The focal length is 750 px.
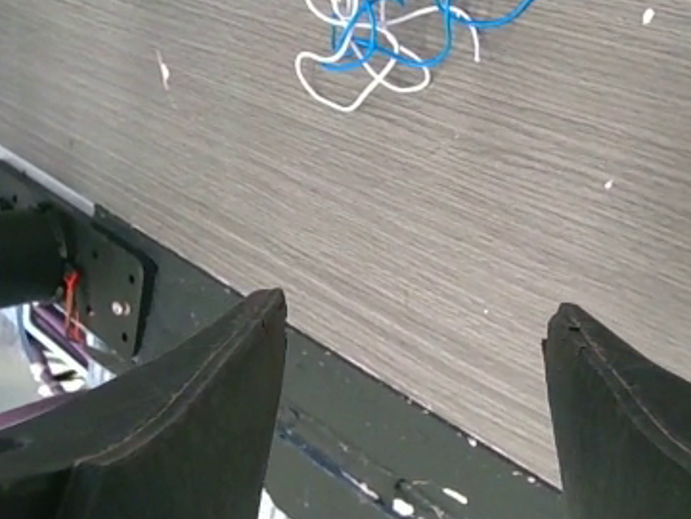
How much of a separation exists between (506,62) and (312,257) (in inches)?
5.60

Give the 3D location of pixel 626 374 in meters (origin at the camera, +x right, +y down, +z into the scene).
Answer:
(0.039, 0.016, 0.101)

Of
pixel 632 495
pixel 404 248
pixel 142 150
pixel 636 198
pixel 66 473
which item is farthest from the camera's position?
pixel 142 150

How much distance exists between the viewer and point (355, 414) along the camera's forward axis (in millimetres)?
378

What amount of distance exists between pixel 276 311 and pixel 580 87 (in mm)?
180

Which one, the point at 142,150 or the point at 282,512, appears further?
the point at 142,150

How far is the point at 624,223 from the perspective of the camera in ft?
0.891

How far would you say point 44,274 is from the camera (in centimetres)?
49.7

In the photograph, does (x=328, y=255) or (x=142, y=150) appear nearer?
(x=328, y=255)

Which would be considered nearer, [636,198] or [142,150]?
[636,198]

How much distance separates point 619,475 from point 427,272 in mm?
244

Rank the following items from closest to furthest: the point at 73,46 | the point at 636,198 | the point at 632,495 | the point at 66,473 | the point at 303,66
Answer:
1. the point at 66,473
2. the point at 632,495
3. the point at 636,198
4. the point at 303,66
5. the point at 73,46

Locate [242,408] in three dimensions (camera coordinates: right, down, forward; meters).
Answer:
(-0.016, 0.023, 0.122)

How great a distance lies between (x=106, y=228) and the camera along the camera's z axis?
49.7 cm

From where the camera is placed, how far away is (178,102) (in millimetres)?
431

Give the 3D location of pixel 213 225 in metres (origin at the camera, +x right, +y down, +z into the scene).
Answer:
(-0.073, -0.020, 0.428)

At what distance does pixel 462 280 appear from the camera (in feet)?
1.063

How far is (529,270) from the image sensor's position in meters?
0.302

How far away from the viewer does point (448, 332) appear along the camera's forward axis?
0.333 metres

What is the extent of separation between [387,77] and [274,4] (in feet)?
0.260

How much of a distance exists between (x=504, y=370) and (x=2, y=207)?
0.393 meters

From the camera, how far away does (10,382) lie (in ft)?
2.017

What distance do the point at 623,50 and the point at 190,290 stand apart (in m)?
0.284
